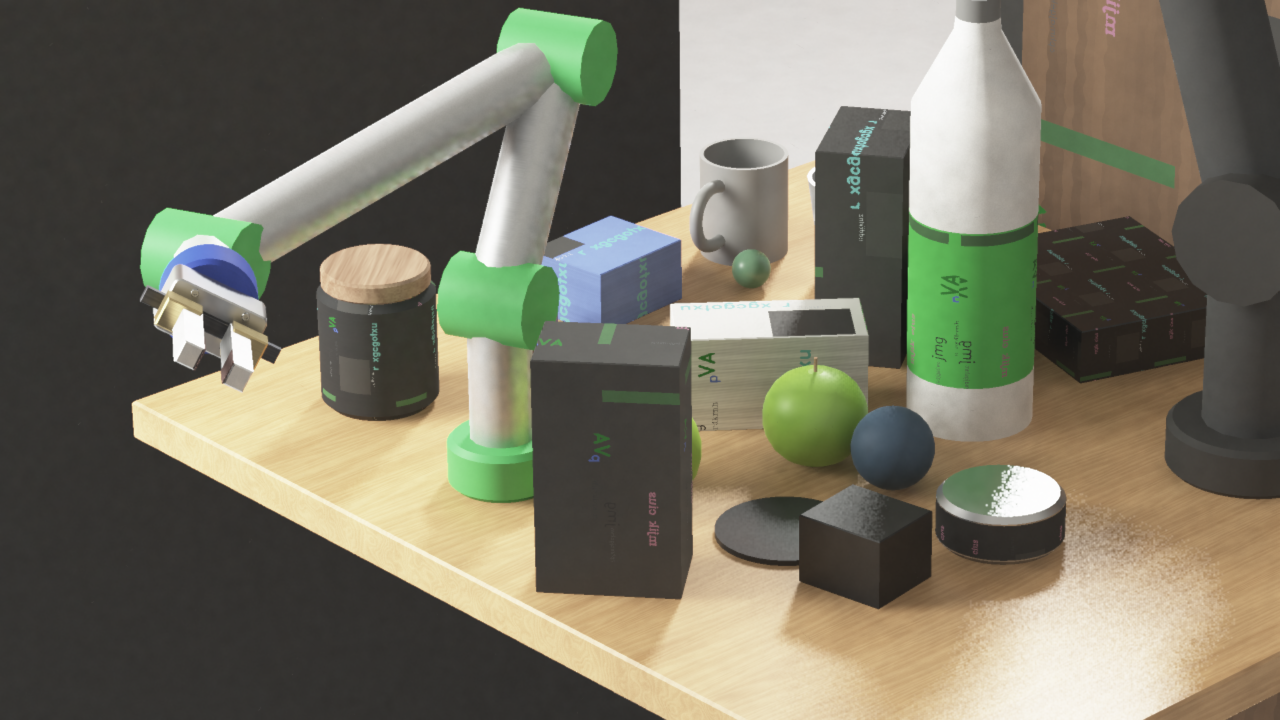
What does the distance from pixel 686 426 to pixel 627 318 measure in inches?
16.51

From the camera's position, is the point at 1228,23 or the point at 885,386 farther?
the point at 885,386

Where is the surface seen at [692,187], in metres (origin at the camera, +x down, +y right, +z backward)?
(-0.210, 0.064, -5.096)

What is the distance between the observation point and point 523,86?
2762mm

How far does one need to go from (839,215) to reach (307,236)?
0.446 m

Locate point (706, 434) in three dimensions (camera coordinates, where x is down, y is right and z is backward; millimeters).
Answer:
(52, 46, -2899)

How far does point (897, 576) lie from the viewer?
2665 mm

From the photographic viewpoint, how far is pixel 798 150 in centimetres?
520.4

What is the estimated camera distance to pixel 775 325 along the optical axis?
289.4cm

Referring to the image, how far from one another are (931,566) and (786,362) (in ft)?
0.809

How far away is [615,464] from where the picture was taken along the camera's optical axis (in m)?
2.640

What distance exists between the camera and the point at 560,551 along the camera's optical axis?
2.671 meters

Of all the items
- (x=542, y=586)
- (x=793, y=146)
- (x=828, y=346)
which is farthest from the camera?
(x=793, y=146)

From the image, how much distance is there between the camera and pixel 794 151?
5201mm

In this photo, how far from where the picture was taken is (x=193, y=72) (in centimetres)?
317.3

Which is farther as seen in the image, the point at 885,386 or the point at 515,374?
the point at 885,386

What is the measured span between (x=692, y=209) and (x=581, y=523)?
20.45 inches
